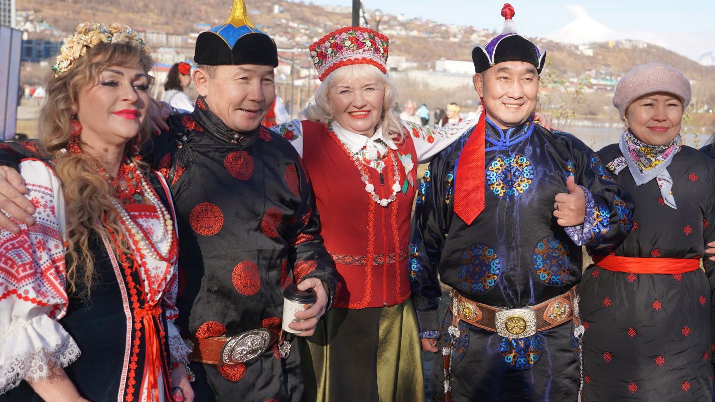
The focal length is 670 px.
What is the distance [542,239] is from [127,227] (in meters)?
1.51

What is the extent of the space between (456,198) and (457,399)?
0.80 metres

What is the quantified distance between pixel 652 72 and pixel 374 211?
4.21ft

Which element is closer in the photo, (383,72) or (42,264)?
(42,264)

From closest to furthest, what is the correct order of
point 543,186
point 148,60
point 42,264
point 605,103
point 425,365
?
1. point 42,264
2. point 148,60
3. point 543,186
4. point 425,365
5. point 605,103

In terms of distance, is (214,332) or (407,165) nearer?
(214,332)

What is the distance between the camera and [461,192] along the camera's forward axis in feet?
8.66

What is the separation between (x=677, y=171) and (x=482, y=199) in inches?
33.4

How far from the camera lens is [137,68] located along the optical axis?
188cm

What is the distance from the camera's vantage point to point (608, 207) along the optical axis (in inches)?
97.6

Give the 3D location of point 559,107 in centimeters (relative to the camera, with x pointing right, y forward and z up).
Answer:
(246, 799, 113)

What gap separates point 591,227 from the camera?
2.42 metres

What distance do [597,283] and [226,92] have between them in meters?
1.66

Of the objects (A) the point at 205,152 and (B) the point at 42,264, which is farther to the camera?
(A) the point at 205,152

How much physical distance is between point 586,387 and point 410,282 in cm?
85

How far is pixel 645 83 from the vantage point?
2.66m

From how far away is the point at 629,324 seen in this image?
261 cm

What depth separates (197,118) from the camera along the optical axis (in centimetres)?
232

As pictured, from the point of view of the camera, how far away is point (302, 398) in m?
2.61

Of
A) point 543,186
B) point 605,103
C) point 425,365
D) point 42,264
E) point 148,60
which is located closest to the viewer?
point 42,264

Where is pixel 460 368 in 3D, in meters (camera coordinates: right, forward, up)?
(0.41, 2.63, -0.66)

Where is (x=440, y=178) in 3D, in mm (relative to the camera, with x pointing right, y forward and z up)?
(343, 2762, 91)

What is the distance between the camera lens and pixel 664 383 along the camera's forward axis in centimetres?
259
